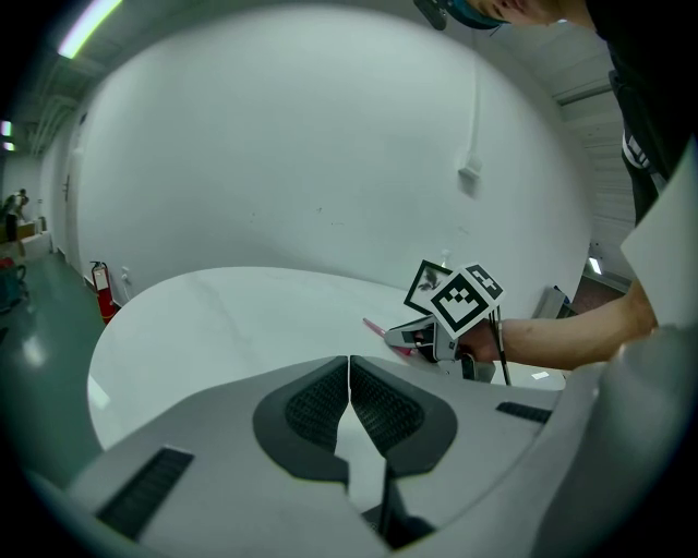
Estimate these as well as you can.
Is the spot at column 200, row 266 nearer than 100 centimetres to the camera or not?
yep

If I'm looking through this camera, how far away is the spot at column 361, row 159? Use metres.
0.524

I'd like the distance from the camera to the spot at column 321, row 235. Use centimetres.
59.5

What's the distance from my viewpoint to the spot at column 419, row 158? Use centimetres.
52.7

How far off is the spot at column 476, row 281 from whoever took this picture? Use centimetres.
16.5

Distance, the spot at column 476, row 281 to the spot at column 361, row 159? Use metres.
0.563

